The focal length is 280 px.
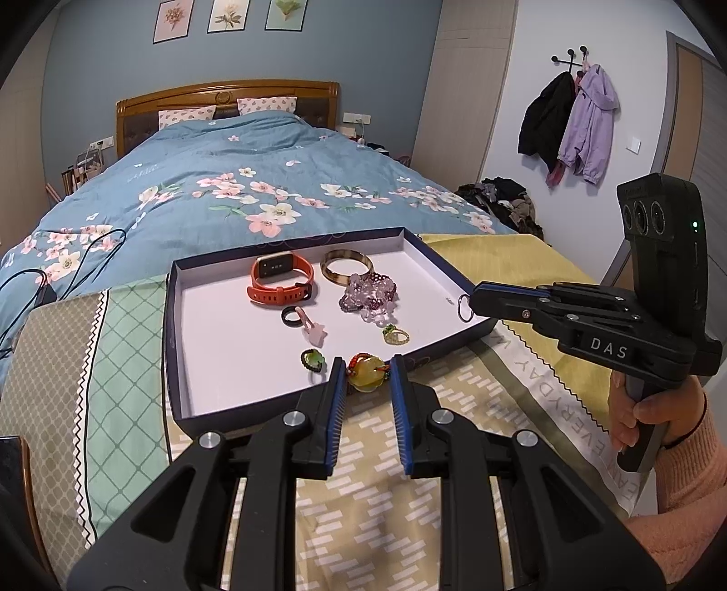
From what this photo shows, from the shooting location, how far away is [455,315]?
11.76 inches

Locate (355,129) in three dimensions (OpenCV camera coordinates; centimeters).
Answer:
(-10.2, -145.8, 220.1)

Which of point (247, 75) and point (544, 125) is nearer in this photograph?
point (544, 125)

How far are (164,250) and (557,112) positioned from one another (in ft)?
6.042

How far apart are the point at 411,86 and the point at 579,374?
2745 mm

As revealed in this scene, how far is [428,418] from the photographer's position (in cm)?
8.0

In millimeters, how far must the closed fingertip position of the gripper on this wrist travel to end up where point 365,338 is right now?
123

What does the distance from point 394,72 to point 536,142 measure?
149.3 cm

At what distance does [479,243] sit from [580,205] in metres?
1.392

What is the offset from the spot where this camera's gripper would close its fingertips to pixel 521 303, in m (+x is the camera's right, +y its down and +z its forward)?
(0.094, -0.028, 0.022)

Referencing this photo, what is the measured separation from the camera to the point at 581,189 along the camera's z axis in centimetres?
119.9

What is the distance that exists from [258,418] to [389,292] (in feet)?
0.601

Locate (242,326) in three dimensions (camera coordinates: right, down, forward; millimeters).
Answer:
(-114, 30, 237)

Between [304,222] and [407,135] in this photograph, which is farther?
[407,135]

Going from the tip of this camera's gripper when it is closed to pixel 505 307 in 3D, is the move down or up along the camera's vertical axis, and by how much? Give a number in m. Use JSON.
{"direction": "up", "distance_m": 0.026}

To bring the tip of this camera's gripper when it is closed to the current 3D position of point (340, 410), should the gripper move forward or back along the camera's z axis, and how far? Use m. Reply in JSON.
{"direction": "back", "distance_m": 0.036}

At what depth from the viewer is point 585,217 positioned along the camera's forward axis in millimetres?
1220

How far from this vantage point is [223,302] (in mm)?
255

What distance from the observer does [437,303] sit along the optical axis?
31.1 cm

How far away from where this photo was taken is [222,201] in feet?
1.759

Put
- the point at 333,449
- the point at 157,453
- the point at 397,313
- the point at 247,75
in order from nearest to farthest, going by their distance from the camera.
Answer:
the point at 333,449, the point at 157,453, the point at 397,313, the point at 247,75

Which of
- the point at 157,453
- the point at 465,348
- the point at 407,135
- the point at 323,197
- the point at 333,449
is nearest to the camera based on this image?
the point at 333,449

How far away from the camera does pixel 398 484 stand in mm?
152

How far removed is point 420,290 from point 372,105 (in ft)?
7.986

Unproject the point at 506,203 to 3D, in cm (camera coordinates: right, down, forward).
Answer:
(86.0, -54.8, 150.8)

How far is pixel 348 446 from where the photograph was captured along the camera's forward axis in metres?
0.171
